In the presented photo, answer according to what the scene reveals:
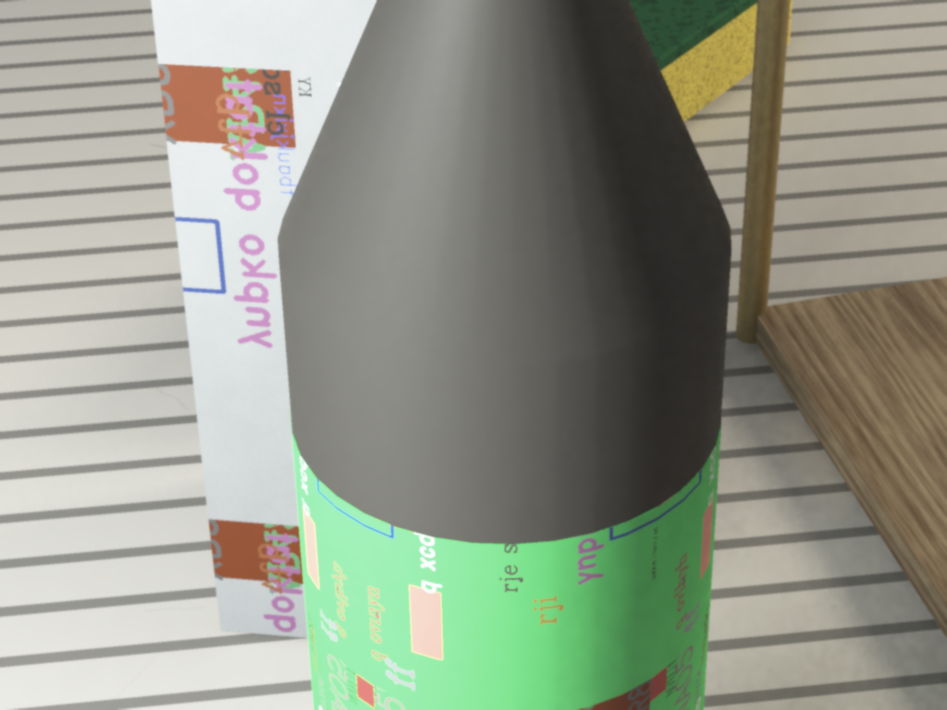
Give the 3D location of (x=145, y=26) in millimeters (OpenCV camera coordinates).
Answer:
(-126, -127, 845)

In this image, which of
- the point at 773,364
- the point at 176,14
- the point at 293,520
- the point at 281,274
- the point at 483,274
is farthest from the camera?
the point at 773,364

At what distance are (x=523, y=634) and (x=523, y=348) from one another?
0.191 ft

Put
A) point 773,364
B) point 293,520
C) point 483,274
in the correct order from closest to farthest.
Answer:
point 483,274, point 293,520, point 773,364

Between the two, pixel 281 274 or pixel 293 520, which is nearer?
pixel 281 274

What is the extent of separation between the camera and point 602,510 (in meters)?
0.357

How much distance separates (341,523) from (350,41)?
5.08 inches

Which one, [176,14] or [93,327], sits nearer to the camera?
[176,14]

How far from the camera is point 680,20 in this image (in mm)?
766

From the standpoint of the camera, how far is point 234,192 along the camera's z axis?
484mm

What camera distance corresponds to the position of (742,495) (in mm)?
605

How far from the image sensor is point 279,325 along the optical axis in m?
0.504

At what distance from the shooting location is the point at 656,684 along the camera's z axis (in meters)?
0.389

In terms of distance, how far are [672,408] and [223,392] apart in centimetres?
18.6

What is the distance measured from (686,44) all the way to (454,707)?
41.8 cm

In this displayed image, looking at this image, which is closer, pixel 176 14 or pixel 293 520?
pixel 176 14

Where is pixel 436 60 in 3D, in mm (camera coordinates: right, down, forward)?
(-5, -44, 329)

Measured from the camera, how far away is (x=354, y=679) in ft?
1.281

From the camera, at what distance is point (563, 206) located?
1.092ft

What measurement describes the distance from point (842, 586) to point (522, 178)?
0.894 ft

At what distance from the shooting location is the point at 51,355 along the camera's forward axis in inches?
26.18

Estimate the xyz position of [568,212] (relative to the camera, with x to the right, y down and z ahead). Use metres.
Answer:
(0.014, -0.022, 0.333)

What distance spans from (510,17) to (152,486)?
0.314m
